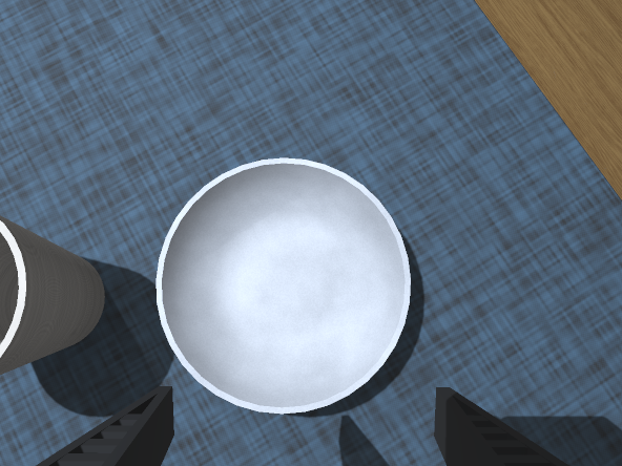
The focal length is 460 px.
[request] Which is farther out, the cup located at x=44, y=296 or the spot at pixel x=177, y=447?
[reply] spot at pixel x=177, y=447
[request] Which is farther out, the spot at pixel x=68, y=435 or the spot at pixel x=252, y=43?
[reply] spot at pixel x=252, y=43
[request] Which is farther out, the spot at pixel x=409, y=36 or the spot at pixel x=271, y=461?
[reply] spot at pixel x=409, y=36
